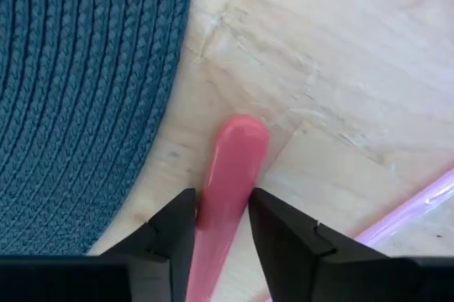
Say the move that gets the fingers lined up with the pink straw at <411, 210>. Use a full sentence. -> For the TCP to aim directly at the pink straw at <411, 210>, the required in-plane correction is 7.5 centimeters to the right and 0.3 centimeters down.
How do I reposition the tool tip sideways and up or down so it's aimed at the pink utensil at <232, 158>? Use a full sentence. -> Centering the claw on the pink utensil at <232, 158> means moving it 0.3 centimeters to the right and 2.0 centimeters up.
